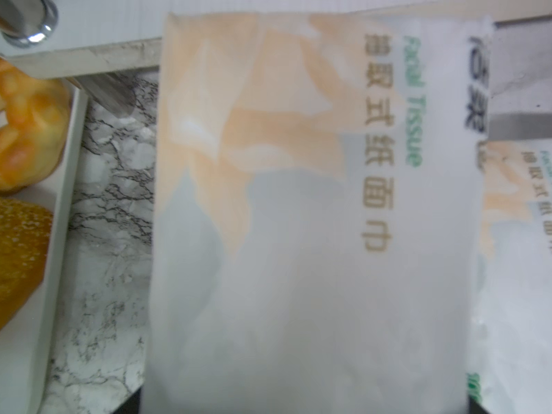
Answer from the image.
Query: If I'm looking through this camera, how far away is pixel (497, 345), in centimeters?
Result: Approximately 8.6cm
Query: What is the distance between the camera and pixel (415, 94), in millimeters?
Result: Approximately 52mm
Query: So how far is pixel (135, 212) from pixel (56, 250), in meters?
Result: Approximately 0.051m
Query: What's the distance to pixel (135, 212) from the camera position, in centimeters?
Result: Approximately 17.7cm
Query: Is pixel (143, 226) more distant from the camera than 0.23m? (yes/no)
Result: No
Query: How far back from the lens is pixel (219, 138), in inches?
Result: Approximately 2.2in
